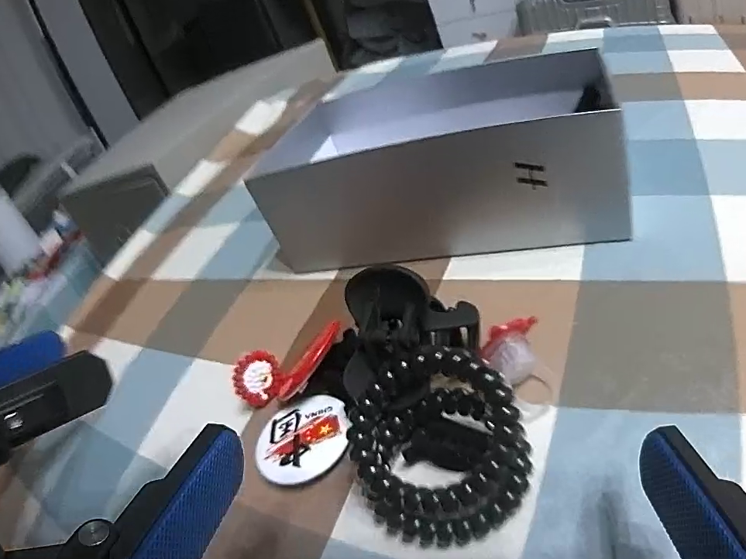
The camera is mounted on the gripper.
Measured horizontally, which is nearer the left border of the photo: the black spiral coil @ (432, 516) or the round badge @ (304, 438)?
The round badge.
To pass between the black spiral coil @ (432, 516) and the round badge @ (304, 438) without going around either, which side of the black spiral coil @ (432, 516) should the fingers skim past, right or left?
Left.
